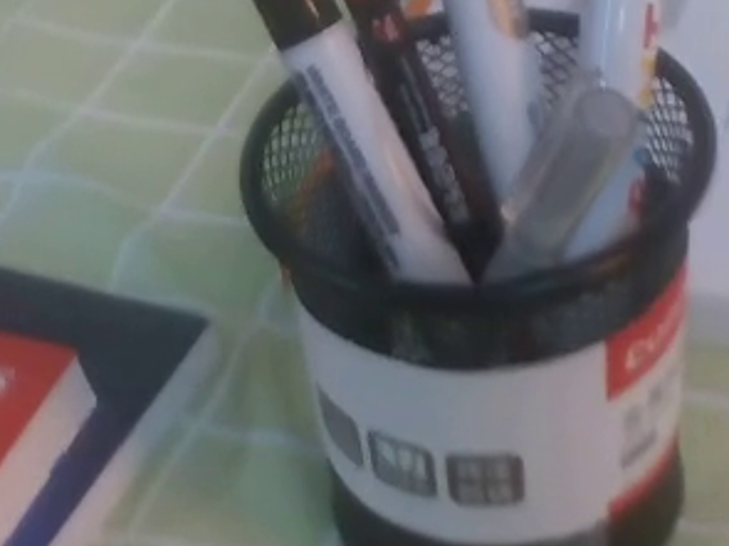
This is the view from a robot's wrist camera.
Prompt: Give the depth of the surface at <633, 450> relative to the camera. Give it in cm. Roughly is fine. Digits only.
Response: 30

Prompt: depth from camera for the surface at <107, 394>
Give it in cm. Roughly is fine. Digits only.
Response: 37

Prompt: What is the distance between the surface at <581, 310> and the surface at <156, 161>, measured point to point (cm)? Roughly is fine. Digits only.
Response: 23

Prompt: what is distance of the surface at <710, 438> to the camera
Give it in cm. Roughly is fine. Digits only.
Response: 35

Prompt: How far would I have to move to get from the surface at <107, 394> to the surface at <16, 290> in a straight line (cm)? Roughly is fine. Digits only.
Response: 5

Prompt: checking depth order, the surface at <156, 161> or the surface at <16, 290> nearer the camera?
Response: surface at <16, 290>

